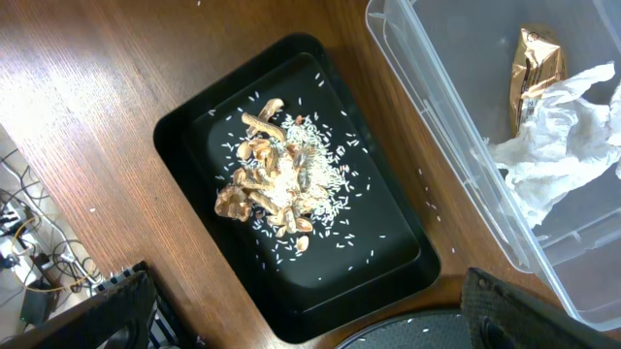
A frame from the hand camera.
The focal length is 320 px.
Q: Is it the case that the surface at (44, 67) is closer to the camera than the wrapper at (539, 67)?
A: No
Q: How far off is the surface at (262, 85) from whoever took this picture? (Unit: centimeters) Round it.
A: 32 centimeters
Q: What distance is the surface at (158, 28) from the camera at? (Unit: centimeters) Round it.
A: 32 centimeters
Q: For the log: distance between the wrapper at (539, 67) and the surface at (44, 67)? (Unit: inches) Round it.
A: 20 inches
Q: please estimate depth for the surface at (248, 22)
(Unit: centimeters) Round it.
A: 31 centimeters
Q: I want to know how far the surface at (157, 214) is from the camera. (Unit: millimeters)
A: 365 millimeters
